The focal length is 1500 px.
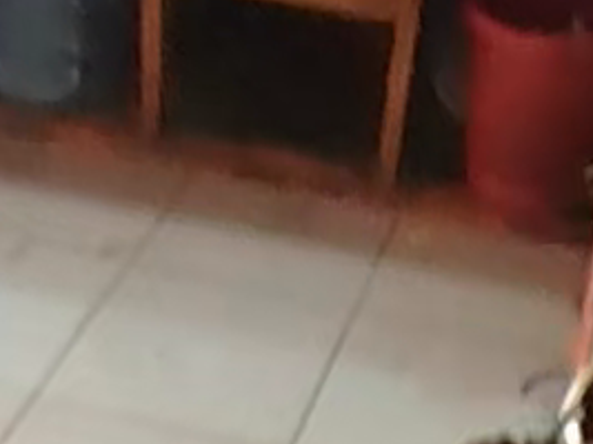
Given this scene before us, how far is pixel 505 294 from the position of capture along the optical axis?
271.3 centimetres

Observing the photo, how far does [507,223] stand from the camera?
269.8cm

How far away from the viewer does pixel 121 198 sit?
9.432ft

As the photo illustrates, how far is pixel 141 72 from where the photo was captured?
9.583 feet

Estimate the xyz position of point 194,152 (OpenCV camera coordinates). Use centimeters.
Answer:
(-19.3, -13.2, 293.1)

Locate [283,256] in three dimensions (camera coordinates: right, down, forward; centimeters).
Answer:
(-2.4, 6.4, 277.7)

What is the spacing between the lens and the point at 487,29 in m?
2.556

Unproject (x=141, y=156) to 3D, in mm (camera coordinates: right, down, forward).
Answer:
(-294, -123, 2933)

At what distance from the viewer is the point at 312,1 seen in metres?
2.629

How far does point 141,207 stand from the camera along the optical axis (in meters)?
2.859

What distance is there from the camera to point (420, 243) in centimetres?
279.4

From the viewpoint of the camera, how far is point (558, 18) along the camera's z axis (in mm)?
2486
